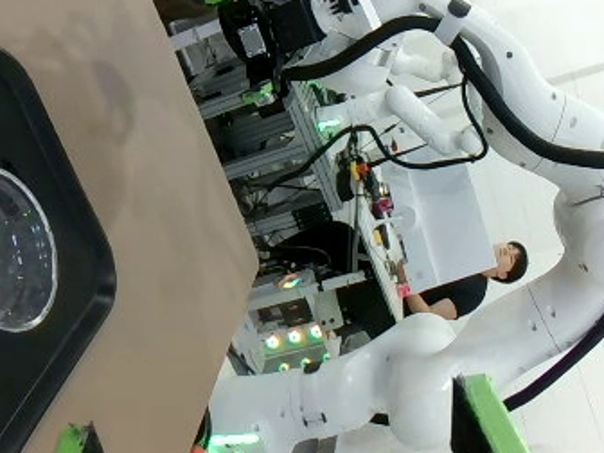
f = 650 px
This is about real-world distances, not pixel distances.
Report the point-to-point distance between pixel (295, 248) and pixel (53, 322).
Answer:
Close to 275.7 cm.
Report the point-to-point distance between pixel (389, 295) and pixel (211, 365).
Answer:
Close to 218.9 cm.
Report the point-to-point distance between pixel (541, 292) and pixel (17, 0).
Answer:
Close to 71.7 cm.
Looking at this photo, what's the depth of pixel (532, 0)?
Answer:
Around 372.9 cm.
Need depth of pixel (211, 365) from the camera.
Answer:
Estimated at 79.9 cm.
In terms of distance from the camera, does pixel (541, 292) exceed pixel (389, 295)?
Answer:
no
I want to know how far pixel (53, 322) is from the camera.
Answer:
51.2 cm from the camera.
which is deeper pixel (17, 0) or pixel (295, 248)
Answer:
Pixel (295, 248) sits farther back.
